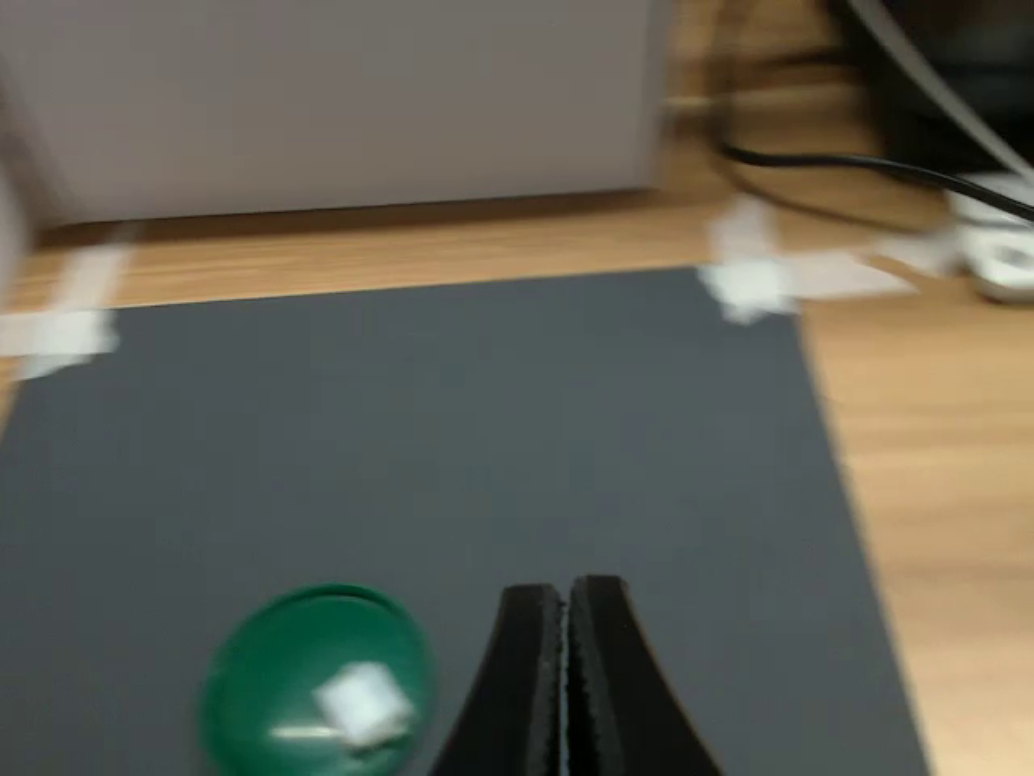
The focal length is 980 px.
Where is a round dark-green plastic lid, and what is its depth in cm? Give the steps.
Position in the image: (264, 726)
Opposite edges: (207, 680), (432, 680)
Size in pixels = 432 - 207 = 225 px
Actual size: about 8.8 cm
Distance = focal length * actual size / size in pixels = 980 * 8.8 / 225 = 38.3 cm
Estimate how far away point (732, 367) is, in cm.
48.4
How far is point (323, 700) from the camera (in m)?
0.380
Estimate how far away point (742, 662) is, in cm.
38.5
